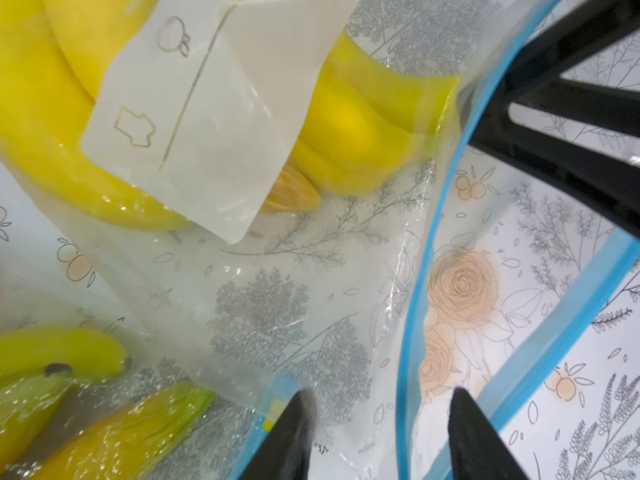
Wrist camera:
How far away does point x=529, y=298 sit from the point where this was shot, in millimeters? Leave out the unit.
163
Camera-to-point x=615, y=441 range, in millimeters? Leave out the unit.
150
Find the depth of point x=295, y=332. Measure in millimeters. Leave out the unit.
175
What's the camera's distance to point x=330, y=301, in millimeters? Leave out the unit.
175
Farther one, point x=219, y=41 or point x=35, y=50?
point x=35, y=50
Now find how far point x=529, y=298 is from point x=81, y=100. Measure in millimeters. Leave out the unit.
209
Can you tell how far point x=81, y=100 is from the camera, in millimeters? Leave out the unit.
120
